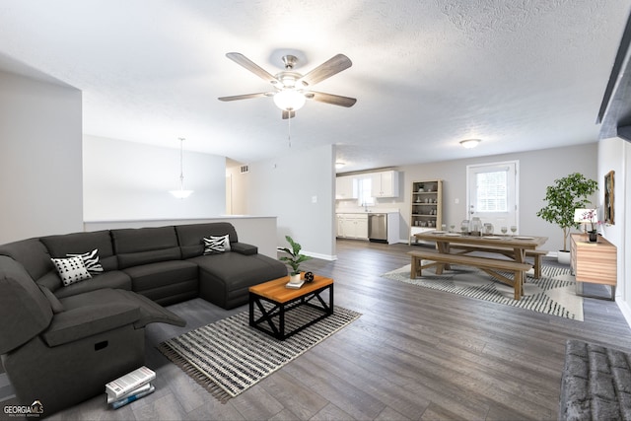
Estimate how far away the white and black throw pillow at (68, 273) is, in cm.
259.8
